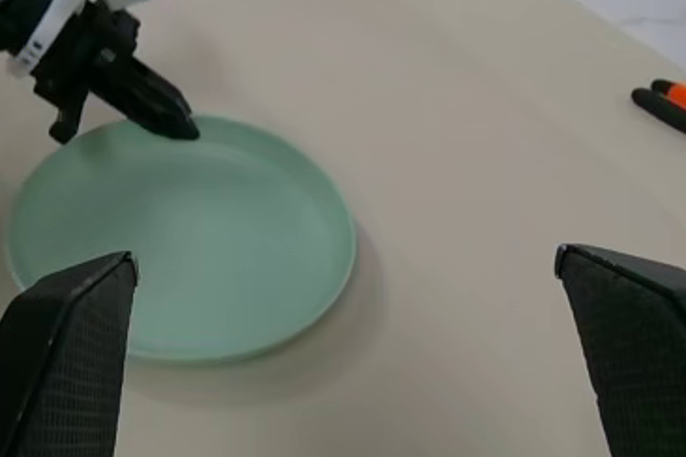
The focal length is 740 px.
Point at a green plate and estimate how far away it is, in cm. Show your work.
Pixel: (233, 221)
Opposite edges: (8, 239), (355, 239)
Apparent size = 355 - 8 = 347 px
Actual size: about 18.9 cm
Depth = focal length * actual size / apparent size = 740 * 18.9 / 347 = 40.3 cm
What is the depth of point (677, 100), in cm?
60.0
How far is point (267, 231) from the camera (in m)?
0.434
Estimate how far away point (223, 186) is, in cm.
45.5
